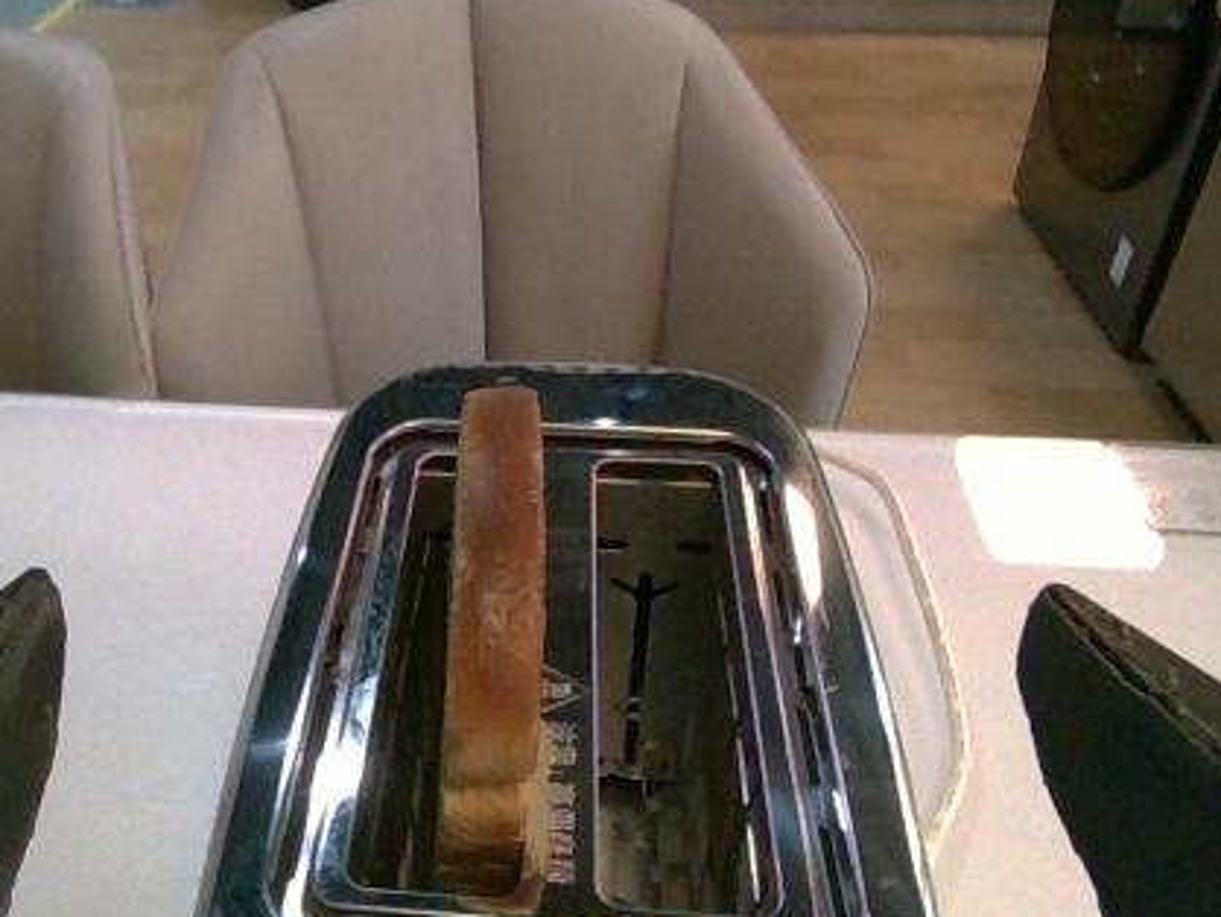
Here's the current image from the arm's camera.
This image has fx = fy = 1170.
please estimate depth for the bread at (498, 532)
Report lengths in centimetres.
25.7 cm
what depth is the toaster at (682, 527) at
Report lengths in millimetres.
365 mm
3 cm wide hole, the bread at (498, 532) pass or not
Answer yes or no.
yes
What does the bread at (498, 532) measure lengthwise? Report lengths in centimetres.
11.5 cm
